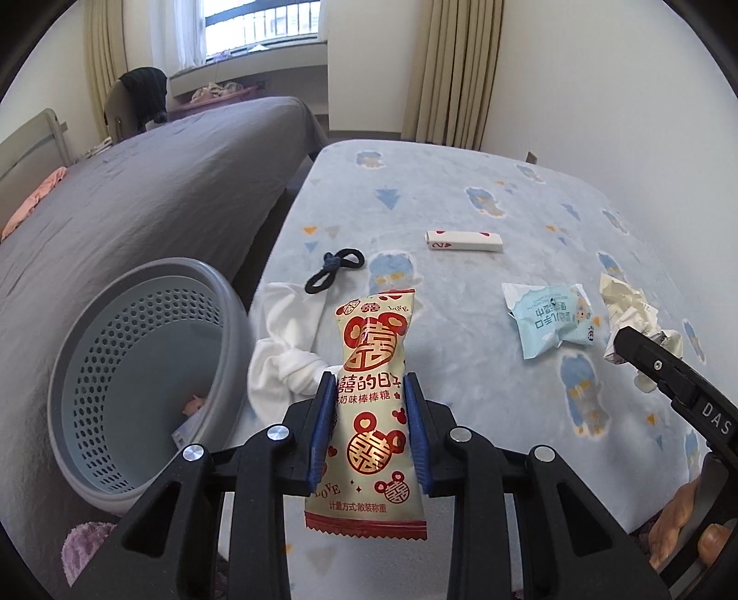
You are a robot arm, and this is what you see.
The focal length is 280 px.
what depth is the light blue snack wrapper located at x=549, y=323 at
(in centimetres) I'd estimate 20.0cm.
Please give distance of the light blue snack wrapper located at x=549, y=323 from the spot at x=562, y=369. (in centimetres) Around 5.0cm.
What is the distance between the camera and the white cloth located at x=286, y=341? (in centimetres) The depth is 19.2cm.
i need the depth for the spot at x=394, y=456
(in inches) That's 3.5in.
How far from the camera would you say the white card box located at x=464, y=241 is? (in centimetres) Its depth is about 29.0cm.
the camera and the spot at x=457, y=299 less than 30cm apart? Yes
